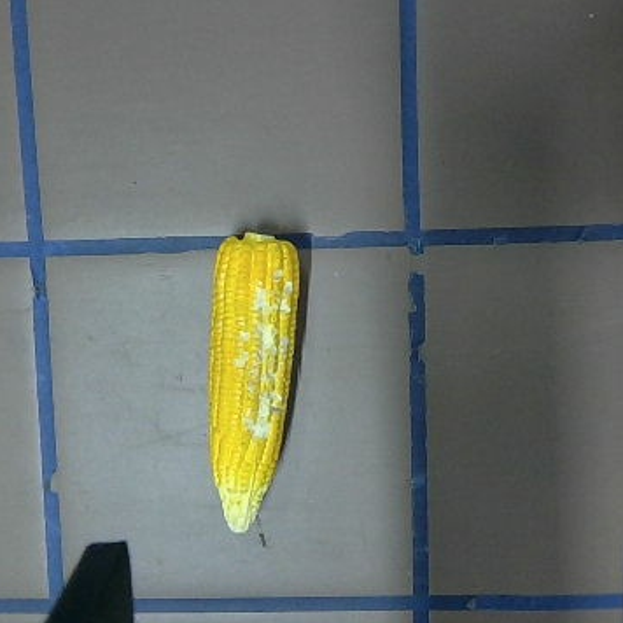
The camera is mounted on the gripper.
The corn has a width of 5 cm.
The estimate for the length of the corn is 18 cm.
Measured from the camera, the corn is 47 cm away.
